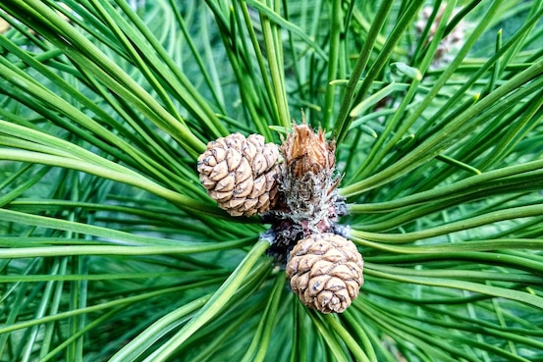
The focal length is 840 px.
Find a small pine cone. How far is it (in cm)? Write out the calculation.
Pixel: (241, 174)
Edge pixels: (213, 141), (270, 207)
Apparent size = √((270 − 213)² + (207 − 141)²) = 87 px
Actual size ≈ 2.1 cm
Distance = focal length × actual size ÷ apparent size = 840 × 2.1 ÷ 87 = 20.3 cm
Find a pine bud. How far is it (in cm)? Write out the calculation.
Pixel: (308, 180)
Edge pixels: (304, 124), (313, 232)
Apparent size = √((313 − 304)² + (232 − 124)²) = 108 px
Actual size ≈ 2.6 cm
Distance = focal length × actual size ÷ apparent size = 840 × 2.6 ÷ 108 = 20.2 cm
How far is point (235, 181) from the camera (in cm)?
20.0
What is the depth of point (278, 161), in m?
0.208
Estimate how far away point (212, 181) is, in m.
0.197
